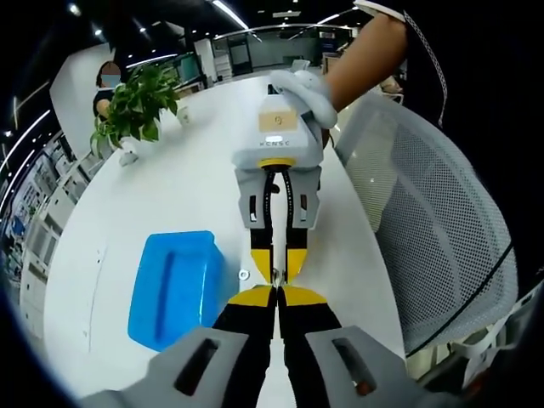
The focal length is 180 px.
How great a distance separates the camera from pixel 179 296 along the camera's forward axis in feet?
0.694

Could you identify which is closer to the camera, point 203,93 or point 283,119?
point 283,119

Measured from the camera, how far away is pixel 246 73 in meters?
5.034

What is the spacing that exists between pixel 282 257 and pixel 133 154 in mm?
722

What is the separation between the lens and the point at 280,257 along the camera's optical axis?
0.242 meters

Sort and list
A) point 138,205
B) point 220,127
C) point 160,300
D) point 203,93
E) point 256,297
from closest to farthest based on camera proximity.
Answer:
point 256,297 → point 160,300 → point 138,205 → point 220,127 → point 203,93

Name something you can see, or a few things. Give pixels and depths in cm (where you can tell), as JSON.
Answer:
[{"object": "container", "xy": [174, 285], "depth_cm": 22.3}, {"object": "mesh chair", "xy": [425, 222]}]

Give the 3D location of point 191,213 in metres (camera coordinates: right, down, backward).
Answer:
(-0.161, 0.017, -0.319)

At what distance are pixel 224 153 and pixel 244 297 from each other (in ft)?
1.377

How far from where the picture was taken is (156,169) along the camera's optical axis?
0.462 metres

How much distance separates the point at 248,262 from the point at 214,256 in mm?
50

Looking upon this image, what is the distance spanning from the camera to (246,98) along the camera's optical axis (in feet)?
2.671

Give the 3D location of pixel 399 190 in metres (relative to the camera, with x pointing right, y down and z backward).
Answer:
(0.226, -0.025, -0.272)

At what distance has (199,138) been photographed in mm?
548

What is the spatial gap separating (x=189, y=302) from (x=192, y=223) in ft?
0.471

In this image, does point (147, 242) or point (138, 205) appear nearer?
point (147, 242)

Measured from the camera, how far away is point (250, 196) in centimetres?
17.9

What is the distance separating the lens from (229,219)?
0.976 ft
